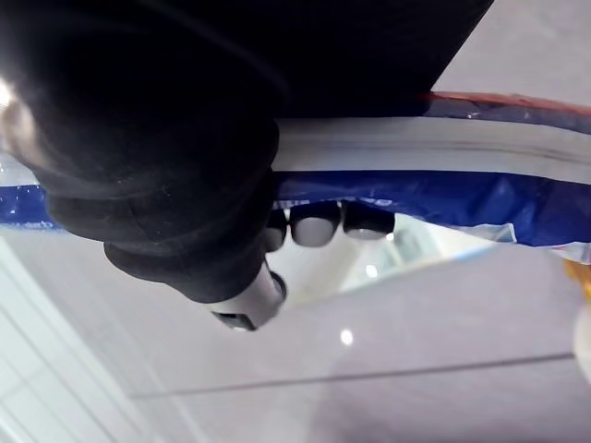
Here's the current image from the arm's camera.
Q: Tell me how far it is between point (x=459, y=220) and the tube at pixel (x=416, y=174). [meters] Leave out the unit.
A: 0.025
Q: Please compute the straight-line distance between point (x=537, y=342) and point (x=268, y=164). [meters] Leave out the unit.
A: 0.594
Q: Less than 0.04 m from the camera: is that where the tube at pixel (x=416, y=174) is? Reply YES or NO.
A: NO
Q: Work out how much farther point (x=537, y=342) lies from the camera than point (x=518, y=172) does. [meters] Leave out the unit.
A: 0.360
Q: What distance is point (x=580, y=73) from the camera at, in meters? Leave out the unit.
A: 0.294
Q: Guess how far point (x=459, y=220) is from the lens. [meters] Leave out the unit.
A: 0.099
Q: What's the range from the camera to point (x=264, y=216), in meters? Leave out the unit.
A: 0.080
